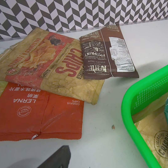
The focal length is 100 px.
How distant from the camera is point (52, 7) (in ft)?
1.29

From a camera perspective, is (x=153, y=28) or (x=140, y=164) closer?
(x=140, y=164)

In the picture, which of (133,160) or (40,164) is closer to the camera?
(133,160)

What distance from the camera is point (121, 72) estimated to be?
0.29 meters

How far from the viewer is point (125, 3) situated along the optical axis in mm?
397

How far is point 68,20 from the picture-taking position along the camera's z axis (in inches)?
16.78

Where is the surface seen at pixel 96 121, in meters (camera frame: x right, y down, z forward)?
(0.033, 0.090, 0.267)

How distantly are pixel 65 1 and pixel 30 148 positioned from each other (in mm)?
408

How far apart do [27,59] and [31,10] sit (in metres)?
0.16

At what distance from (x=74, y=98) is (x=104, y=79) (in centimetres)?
9.6

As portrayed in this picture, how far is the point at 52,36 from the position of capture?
39.3 centimetres

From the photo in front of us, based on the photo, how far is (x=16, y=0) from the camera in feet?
1.24

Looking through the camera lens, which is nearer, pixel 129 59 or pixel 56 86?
pixel 56 86

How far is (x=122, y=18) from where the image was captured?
0.44 m

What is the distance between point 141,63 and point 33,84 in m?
0.33

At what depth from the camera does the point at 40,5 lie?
0.39 meters

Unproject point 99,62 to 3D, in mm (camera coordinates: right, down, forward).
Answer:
(46, -59, 308)
